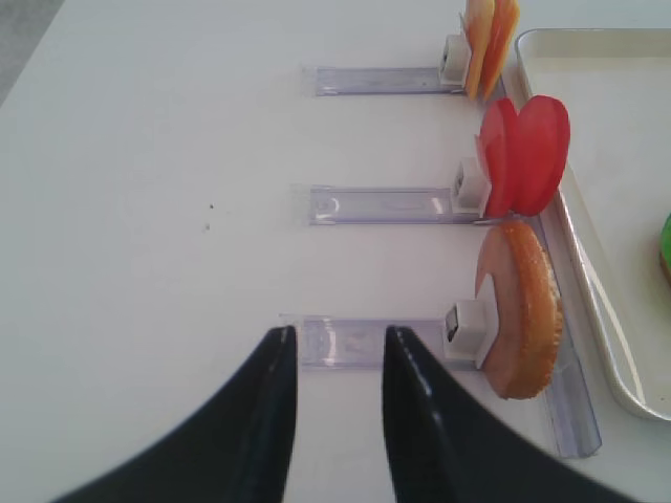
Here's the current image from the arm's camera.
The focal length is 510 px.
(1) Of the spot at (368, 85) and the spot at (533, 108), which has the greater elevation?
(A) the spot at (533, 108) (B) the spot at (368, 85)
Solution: A
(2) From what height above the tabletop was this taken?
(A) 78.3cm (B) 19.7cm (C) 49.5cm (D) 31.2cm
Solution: D
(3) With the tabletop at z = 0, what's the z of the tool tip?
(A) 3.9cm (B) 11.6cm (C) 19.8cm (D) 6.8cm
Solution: C
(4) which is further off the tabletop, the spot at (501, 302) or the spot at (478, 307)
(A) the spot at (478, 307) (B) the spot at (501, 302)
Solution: B
